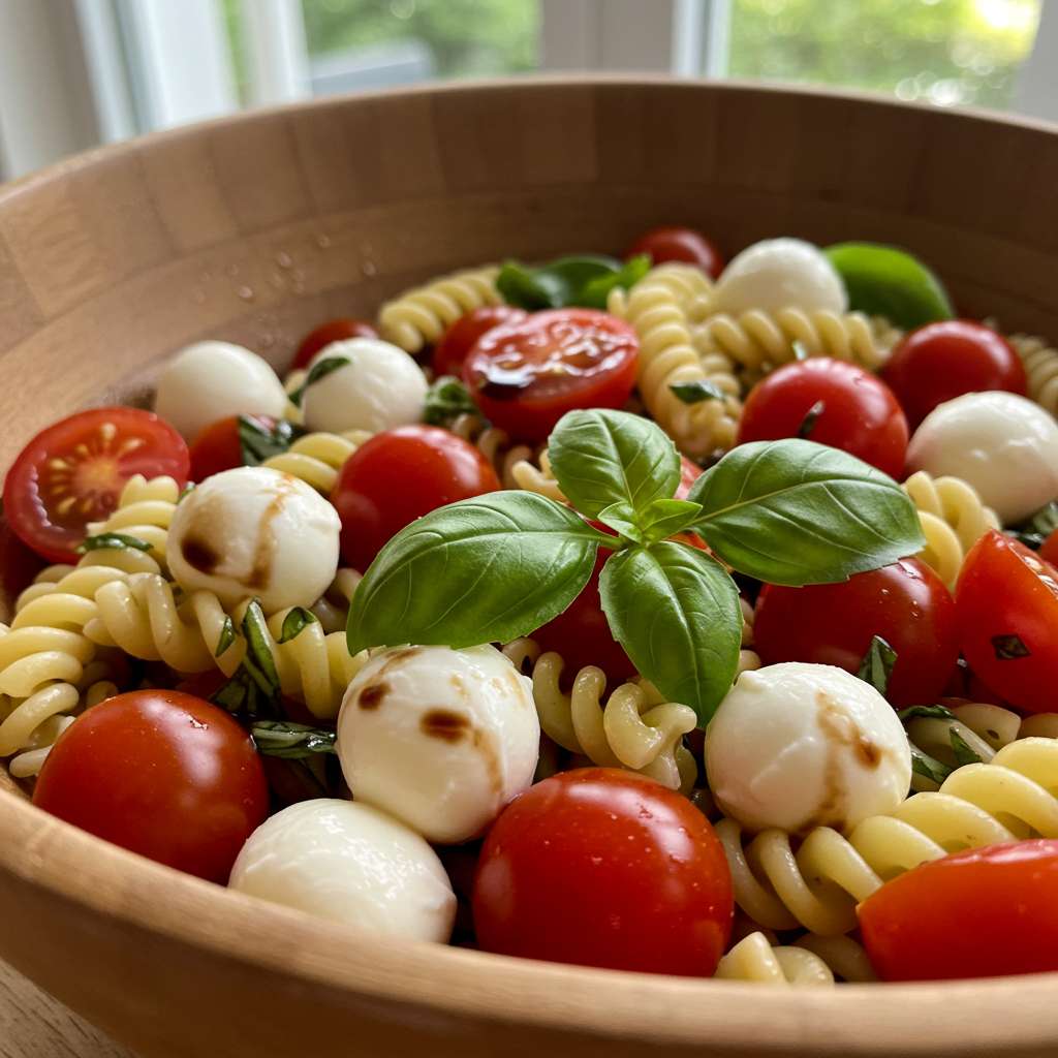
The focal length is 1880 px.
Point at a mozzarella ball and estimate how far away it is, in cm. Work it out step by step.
Position in the image: (349, 870)
Edge pixels: (248, 840), (455, 901)
Apparent size = sqrt((455 - 248)**2 + (901 - 840)**2) = 216 px
Actual size ~ 2.3 cm
Distance from the camera = focal length * actual size / apparent size = 1880 * 2.3 / 216 = 20.0 cm
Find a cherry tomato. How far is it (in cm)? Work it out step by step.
Position in the image: (604, 876)
Edge pixels: (481, 860), (732, 897)
Apparent size = sqrt((732 - 481)**2 + (897 - 860)**2) = 254 px
Actual size ~ 2.7 cm
Distance from the camera = focal length * actual size / apparent size = 1880 * 2.7 / 254 = 20.0 cm
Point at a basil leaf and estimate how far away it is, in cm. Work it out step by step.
Position in the image: (474, 572)
Edge pixels: (349, 615), (612, 536)
Apparent size = sqrt((612 - 349)**2 + (615 - 536)**2) = 275 px
Actual size ~ 3.1 cm
Distance from the camera = focal length * actual size / apparent size = 1880 * 3.1 / 275 = 21.2 cm
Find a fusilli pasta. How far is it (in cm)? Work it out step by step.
Position in the image: (436, 307)
Edge pixels: (382, 335), (498, 273)
Apparent size = sqrt((498 - 382)**2 + (335 - 273)**2) = 132 px
Actual size ~ 2.3 cm
Distance from the camera = focal length * actual size / apparent size = 1880 * 2.3 / 132 = 32.8 cm
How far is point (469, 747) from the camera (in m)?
0.21
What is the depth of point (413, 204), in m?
0.34
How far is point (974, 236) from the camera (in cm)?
32.9
